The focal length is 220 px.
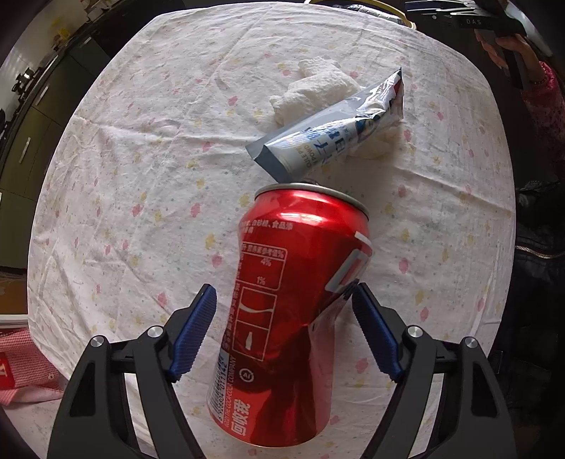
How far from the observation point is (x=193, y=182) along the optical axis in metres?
0.149

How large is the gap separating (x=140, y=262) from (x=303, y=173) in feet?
0.463

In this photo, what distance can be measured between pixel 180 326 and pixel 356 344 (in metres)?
0.104

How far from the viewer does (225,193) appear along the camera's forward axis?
0.474 ft

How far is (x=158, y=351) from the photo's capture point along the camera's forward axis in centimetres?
6.2

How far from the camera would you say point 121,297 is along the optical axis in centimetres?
14.0

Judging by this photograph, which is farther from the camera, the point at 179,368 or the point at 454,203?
the point at 454,203

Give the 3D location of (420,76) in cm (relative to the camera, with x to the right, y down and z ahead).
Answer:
(14.2, -15.8, 14.9)

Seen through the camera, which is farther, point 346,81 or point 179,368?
point 346,81

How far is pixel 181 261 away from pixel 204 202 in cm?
4.5

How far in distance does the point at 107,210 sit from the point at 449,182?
29.4 cm

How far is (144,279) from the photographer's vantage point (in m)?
0.140

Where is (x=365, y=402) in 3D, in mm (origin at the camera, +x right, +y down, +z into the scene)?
(59, 122, 110)

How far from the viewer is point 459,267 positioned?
4.67 inches

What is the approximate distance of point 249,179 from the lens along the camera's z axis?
0.474 feet

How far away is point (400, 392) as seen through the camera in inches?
1.71

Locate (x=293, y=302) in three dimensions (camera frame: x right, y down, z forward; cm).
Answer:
(0.3, 2.2, 6.2)

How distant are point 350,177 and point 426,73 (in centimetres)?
17.1

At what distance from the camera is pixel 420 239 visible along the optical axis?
126mm

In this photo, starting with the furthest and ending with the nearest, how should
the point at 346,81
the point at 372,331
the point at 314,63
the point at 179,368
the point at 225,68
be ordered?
the point at 225,68 > the point at 314,63 > the point at 346,81 > the point at 372,331 > the point at 179,368

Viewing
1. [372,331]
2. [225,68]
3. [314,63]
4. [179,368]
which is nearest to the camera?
[179,368]

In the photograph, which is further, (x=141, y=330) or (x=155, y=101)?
(x=155, y=101)

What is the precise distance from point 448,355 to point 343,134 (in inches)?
4.05
